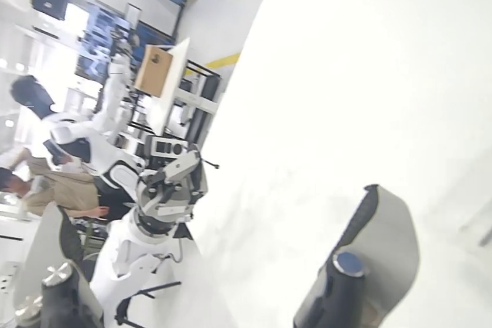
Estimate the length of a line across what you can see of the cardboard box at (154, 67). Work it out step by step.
Physical span ≈ 30.9 cm
Edges: (146, 93), (160, 48)
Span in pixels = √((160 - 146)² + (93 - 48)²) = 47 px
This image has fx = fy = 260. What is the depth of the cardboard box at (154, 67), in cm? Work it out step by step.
Distance from the camera = focal length · physical span / span in pixels = 260 · 30.9 / 47 = 170.9 cm
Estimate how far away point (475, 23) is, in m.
0.22
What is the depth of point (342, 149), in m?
0.32
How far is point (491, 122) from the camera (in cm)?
19.4
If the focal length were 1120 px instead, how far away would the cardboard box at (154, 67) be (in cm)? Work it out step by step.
Distance from the camera = focal length · physical span / span in pixels = 1120 · 30.9 / 47 = 736.3 cm
